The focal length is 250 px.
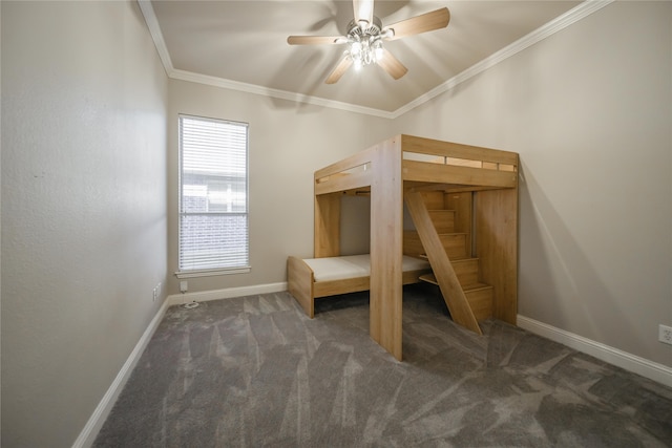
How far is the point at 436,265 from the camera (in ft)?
8.00

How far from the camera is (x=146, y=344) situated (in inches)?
79.4

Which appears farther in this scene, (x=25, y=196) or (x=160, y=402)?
(x=160, y=402)

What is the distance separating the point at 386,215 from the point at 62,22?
193 centimetres

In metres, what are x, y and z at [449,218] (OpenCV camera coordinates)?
(1.38, -0.06, 3.05)

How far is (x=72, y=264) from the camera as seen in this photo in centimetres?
108

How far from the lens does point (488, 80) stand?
2629mm

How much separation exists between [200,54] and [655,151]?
379 centimetres

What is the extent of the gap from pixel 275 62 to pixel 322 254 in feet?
7.81

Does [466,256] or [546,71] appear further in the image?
[466,256]

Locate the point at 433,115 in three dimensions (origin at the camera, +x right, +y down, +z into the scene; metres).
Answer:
(1.29, -1.43, 3.34)

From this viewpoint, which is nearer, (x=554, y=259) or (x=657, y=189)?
(x=657, y=189)

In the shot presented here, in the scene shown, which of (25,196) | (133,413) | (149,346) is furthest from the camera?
(149,346)

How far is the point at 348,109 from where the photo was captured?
148 inches

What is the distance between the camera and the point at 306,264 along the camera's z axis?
277 centimetres

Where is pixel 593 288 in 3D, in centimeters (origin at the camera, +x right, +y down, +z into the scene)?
(197, 49, 193)

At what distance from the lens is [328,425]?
1.29 meters

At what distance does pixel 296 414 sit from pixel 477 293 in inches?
78.8

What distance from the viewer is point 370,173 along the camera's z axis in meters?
2.20

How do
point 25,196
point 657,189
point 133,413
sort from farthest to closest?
point 657,189, point 133,413, point 25,196

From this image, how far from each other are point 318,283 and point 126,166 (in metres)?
1.80

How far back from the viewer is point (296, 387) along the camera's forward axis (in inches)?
61.6

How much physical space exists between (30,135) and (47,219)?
300 millimetres
